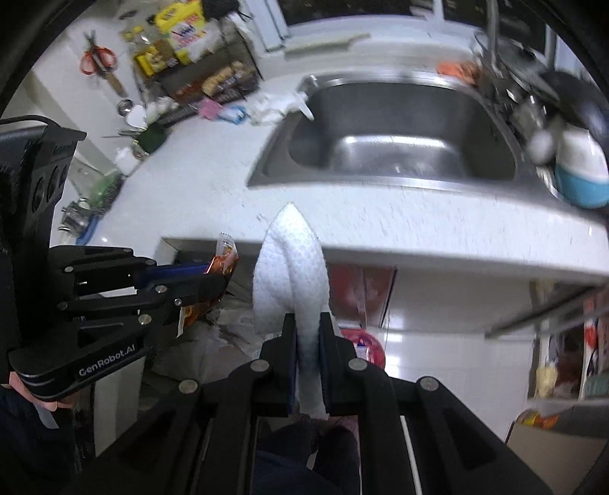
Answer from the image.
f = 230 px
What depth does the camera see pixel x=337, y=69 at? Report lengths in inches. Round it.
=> It's 19 inches away.
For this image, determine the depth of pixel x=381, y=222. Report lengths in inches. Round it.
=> Pixel x=381, y=222 sits about 11 inches away.
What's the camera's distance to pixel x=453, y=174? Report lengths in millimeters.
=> About 445 millimeters from the camera.
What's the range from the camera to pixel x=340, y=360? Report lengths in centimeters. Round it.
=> Pixel x=340, y=360 sits about 8 centimeters away.
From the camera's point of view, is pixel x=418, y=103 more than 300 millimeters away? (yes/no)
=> Yes
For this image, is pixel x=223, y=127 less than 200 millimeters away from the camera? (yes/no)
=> No
